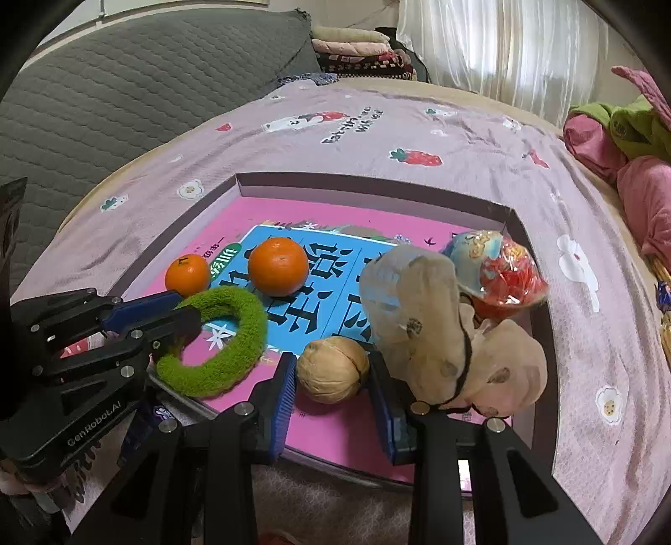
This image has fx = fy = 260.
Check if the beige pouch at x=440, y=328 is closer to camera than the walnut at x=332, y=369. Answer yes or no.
yes

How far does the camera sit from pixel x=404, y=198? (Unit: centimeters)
22.4

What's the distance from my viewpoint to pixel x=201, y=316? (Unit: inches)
6.2

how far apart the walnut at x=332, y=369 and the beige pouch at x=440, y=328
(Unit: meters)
0.047

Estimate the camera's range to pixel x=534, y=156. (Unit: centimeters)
33.7

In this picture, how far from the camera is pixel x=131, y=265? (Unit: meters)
0.172

